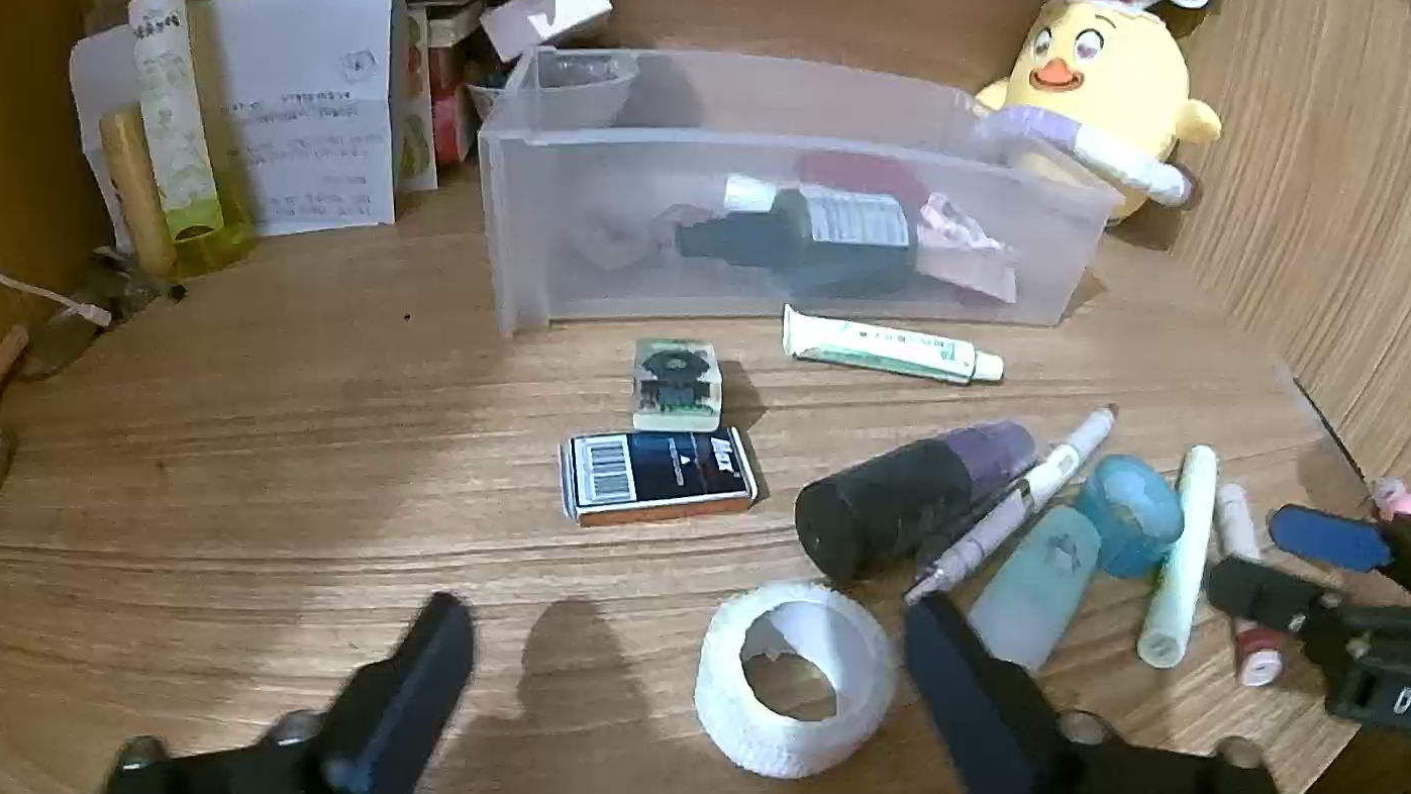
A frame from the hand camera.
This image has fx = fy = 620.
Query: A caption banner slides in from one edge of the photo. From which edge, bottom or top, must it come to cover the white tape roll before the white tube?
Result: bottom
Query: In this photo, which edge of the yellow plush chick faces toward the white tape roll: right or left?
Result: left
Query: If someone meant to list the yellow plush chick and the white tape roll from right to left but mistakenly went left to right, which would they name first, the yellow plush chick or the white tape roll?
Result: the white tape roll
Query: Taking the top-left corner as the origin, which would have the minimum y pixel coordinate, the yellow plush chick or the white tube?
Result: the yellow plush chick
